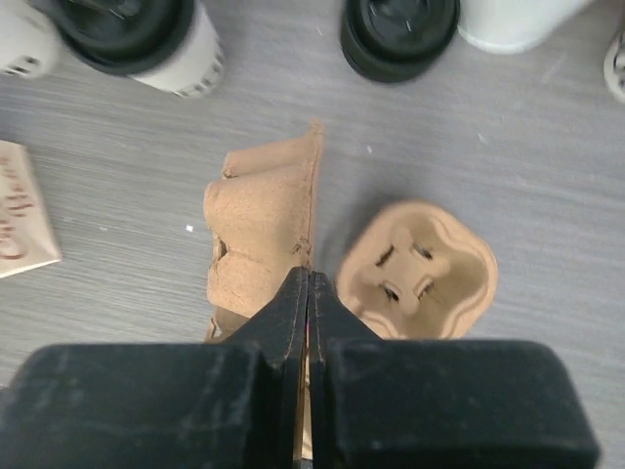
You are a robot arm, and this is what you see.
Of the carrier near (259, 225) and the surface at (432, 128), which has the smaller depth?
The carrier near (259, 225) is nearer.
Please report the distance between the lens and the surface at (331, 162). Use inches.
Roughly 13.0 inches.
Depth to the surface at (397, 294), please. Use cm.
Around 32.7 centimeters.
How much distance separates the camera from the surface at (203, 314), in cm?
It's roughly 34.8 centimeters from the lens.
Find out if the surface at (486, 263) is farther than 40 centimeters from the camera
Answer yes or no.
no
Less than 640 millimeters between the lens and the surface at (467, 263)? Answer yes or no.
yes
